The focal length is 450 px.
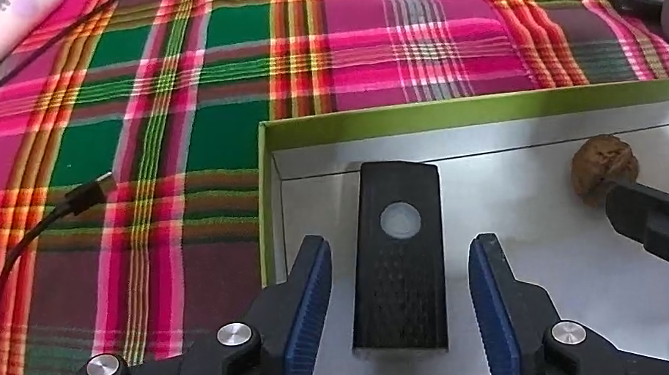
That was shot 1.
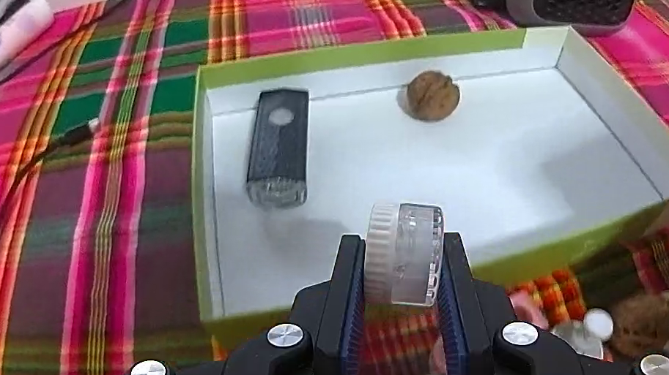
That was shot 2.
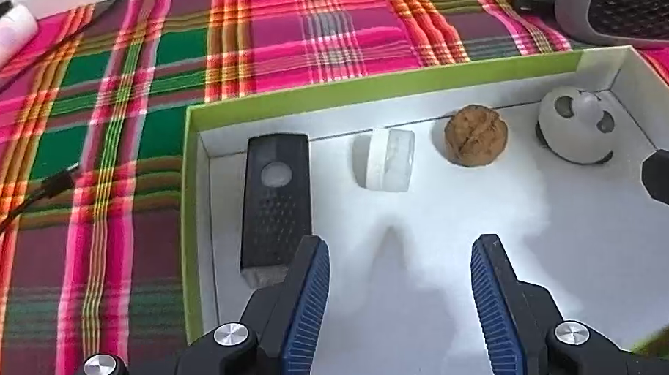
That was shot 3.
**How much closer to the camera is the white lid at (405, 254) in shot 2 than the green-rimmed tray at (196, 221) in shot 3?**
5.6 cm

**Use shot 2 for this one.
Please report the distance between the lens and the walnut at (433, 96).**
Roughly 24.7 cm

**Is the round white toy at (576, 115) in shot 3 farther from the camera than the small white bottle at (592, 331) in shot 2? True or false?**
True

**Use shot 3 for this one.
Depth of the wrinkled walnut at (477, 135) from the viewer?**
Roughly 19.9 cm

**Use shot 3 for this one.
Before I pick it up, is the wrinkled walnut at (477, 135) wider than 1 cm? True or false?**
True

